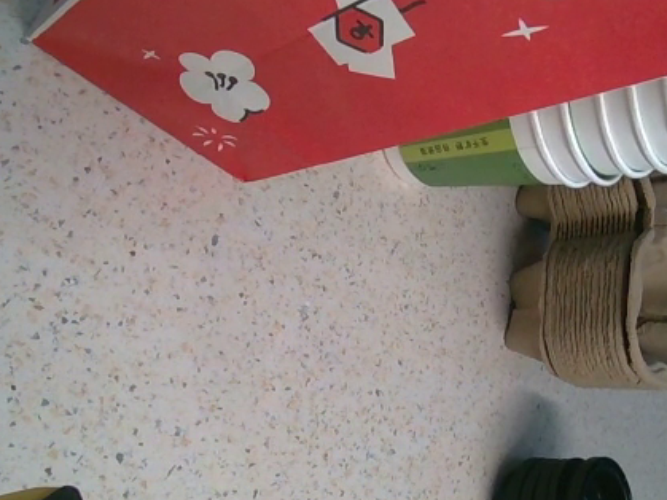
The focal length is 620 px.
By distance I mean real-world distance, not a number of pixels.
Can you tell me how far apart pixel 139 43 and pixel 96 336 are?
0.116m

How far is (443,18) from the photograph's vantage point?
181mm

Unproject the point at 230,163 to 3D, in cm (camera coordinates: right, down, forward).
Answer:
(-4.8, -4.0, 29.9)

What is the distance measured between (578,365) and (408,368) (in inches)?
4.66

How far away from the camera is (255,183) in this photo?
0.320 m

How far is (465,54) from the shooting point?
0.622 ft

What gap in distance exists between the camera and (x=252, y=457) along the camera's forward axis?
0.301 metres

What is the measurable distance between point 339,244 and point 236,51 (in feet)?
0.494

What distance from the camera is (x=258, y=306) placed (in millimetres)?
313

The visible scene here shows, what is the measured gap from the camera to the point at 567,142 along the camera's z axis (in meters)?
0.296

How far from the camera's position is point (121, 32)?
0.760 ft

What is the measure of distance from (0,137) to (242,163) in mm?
98

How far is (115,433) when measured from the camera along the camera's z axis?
0.847 ft

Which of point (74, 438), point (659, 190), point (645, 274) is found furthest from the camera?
point (659, 190)

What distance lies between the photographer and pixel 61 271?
0.252 metres

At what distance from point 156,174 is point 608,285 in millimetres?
279

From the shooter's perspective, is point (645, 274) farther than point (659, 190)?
No

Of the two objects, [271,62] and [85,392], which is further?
[85,392]

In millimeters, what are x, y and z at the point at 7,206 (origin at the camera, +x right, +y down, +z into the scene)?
(-122, -16, 242)

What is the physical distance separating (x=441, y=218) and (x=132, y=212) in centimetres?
21.8

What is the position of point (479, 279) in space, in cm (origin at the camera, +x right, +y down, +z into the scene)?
(10.7, 2.2, 44.5)

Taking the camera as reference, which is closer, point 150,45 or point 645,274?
point 150,45

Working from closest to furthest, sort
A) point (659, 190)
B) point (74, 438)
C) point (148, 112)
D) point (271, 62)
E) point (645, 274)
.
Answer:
1. point (271, 62)
2. point (74, 438)
3. point (148, 112)
4. point (645, 274)
5. point (659, 190)
